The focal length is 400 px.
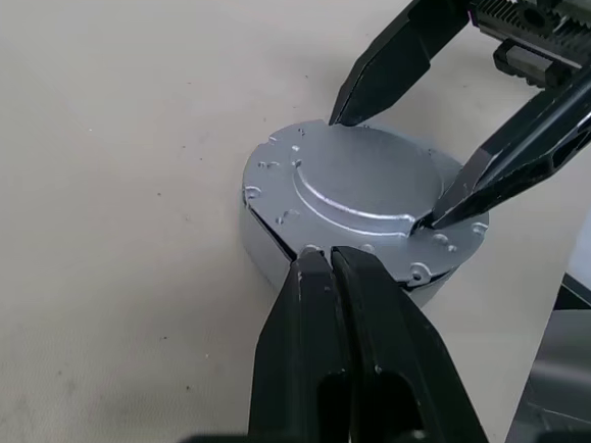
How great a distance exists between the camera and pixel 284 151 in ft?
0.53

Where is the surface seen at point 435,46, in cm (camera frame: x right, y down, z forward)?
(5.9, -7.4, 17.0)

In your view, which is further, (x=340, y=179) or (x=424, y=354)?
(x=340, y=179)

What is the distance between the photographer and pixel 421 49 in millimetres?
168

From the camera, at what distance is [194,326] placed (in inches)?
5.73

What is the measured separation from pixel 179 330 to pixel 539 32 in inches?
6.54

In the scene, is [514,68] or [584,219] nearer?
[514,68]

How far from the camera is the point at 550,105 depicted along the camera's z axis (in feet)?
0.39

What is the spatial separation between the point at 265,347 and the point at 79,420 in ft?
0.30

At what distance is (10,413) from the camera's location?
0.12 m

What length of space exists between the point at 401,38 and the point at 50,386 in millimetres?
178

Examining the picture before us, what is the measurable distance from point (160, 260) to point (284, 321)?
104 millimetres

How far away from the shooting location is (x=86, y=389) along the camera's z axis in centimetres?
12.7

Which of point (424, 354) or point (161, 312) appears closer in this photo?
point (424, 354)

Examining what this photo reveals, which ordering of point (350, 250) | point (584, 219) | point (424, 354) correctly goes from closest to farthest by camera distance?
point (424, 354) → point (350, 250) → point (584, 219)

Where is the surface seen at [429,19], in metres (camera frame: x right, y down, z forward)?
(0.054, -0.081, 0.162)

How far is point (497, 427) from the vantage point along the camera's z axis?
0.14m

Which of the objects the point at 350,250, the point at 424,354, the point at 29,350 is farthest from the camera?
the point at 29,350

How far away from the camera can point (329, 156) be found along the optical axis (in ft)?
0.52

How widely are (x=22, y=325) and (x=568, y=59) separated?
0.21m

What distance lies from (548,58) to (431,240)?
0.258 ft

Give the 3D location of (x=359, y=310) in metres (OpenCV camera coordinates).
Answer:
(0.011, 0.015, 0.069)

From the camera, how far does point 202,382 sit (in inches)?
5.31
